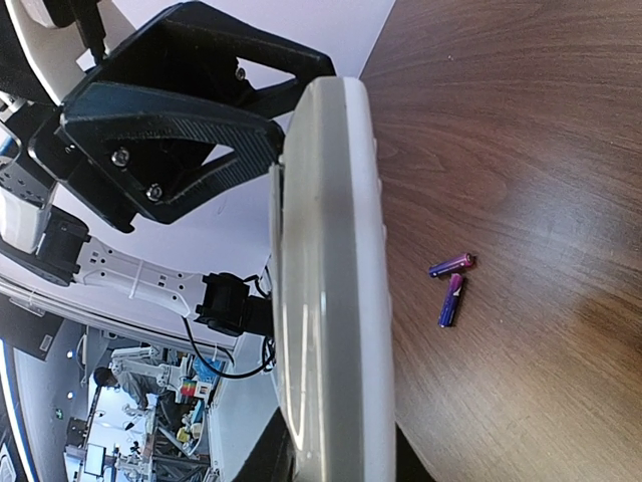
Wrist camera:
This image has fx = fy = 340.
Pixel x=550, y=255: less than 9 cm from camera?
No.
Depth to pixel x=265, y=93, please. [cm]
13.2 cm or so.
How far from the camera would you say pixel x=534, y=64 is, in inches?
Its depth is about 9.2 in.
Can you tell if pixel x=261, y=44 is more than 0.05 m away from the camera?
Yes.
